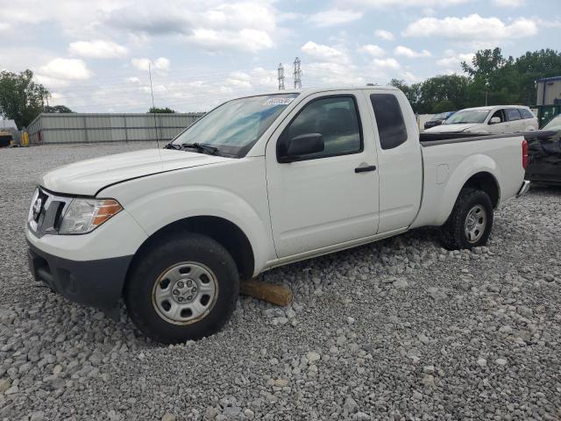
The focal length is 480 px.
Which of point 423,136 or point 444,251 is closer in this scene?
point 444,251

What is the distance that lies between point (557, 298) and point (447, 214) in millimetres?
1338

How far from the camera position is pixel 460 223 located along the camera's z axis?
507 centimetres

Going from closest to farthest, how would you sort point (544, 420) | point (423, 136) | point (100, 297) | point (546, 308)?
1. point (544, 420)
2. point (100, 297)
3. point (546, 308)
4. point (423, 136)

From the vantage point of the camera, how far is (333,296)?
164 inches

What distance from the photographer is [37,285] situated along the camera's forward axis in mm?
4496

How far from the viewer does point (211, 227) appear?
3.61 meters

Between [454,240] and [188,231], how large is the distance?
3071 millimetres

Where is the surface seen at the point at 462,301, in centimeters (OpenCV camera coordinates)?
(153, 76, 401)

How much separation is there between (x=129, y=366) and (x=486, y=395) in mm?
2216

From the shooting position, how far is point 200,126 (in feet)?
15.1

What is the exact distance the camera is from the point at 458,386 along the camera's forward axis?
283 cm

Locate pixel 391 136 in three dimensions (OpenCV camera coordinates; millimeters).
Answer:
(1027, -686, 4422)

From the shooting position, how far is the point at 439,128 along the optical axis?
14008 millimetres

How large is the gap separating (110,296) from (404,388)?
6.24ft

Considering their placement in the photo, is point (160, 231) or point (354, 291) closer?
point (160, 231)

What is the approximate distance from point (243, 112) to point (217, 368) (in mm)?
2222

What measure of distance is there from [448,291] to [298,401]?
2.06m

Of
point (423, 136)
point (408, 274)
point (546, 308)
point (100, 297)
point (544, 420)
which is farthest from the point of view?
point (423, 136)

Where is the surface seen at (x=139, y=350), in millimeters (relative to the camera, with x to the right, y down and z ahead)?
(-978, 972, 3320)

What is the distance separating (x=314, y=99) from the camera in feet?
13.1

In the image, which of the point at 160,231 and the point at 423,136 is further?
the point at 423,136

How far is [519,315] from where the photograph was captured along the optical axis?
372 centimetres
